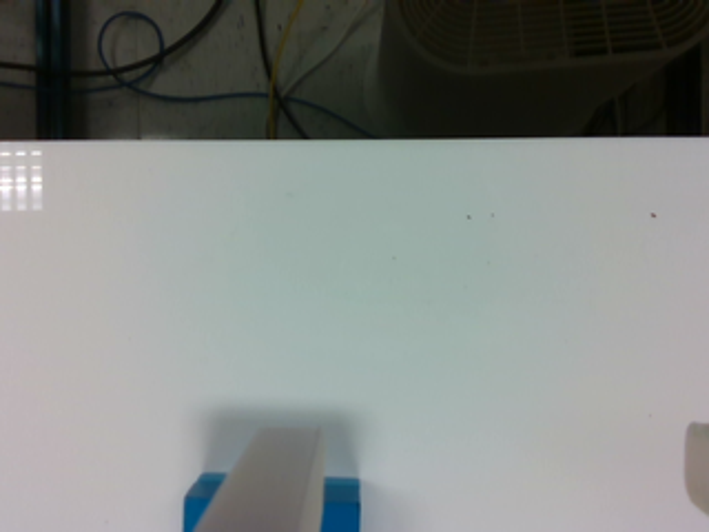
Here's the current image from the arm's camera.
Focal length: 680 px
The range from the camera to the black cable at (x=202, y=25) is one thousand two hundred seventy-one millimetres.
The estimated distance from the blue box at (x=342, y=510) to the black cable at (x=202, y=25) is one thousand one hundred seventy-three millimetres.
